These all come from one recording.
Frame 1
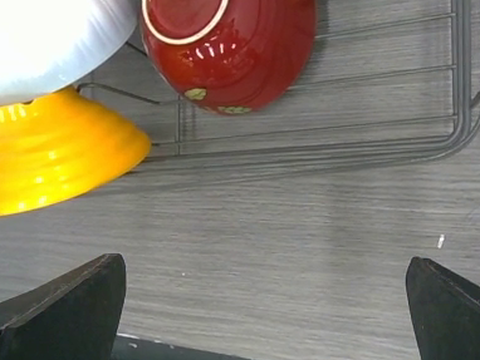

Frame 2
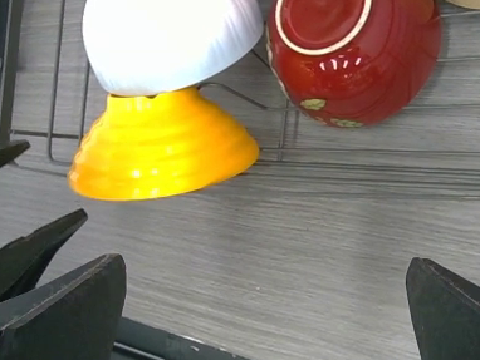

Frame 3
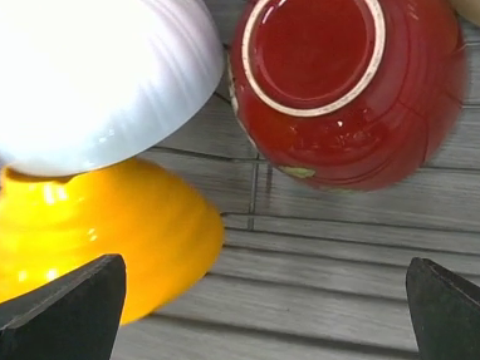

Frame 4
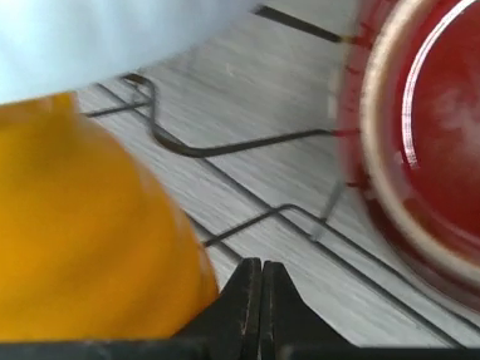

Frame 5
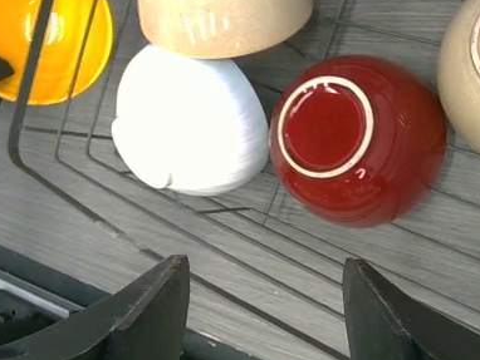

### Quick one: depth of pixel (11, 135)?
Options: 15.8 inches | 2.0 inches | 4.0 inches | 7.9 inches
15.8 inches

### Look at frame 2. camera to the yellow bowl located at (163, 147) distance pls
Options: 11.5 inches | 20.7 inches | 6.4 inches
11.5 inches

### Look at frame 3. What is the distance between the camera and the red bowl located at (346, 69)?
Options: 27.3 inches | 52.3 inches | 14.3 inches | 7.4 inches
7.4 inches

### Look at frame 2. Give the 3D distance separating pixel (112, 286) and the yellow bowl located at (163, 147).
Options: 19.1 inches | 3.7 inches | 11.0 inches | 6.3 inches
6.3 inches

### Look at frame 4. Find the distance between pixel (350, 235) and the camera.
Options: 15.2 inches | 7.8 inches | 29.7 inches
7.8 inches

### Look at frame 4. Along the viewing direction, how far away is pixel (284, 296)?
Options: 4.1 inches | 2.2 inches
4.1 inches

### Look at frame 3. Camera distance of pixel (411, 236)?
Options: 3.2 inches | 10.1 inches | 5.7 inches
10.1 inches

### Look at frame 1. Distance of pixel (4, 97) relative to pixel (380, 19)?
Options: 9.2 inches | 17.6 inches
9.2 inches

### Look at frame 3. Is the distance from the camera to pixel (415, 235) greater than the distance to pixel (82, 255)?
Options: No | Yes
Yes

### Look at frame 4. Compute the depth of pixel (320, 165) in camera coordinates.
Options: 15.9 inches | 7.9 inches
7.9 inches

